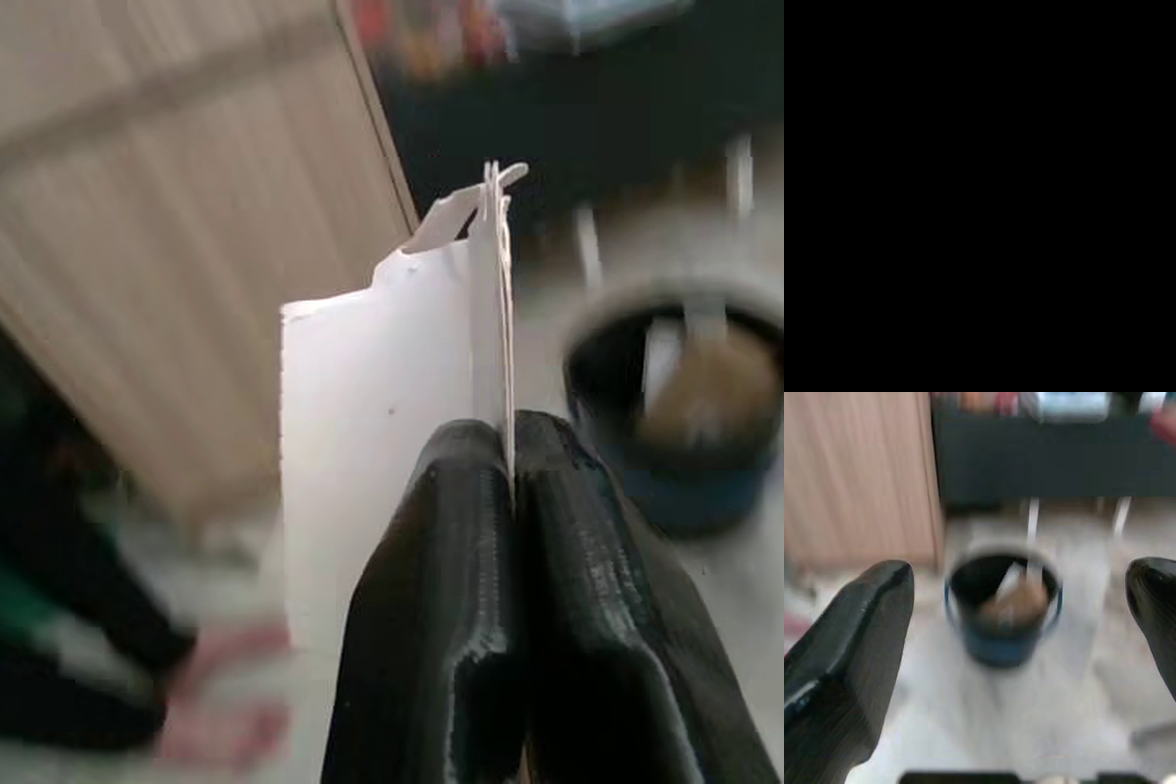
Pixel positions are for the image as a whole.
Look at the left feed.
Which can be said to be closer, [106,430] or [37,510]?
[37,510]

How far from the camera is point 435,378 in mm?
137

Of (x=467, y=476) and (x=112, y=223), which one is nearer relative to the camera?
(x=467, y=476)

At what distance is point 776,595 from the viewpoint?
2.689 feet

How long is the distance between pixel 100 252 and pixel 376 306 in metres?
0.886

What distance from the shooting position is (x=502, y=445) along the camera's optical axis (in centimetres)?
8.4

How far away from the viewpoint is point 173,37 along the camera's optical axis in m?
0.825

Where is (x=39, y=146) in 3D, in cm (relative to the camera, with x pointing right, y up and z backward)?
(-44.7, 31.3, -86.3)

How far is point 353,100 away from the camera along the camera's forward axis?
34.97 inches

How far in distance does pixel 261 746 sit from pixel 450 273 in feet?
3.049

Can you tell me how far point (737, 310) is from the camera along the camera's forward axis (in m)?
0.819

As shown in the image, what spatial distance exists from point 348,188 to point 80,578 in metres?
0.651

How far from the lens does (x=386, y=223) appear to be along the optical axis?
992 millimetres

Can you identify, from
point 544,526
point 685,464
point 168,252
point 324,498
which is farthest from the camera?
point 168,252

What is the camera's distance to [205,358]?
1.043m

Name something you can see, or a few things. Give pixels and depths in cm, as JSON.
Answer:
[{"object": "bin", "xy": [695, 417], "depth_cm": 86.8}]

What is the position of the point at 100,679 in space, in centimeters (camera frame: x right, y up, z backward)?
(-39.1, -38.9, -90.8)

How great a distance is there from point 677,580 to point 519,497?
0.019 m
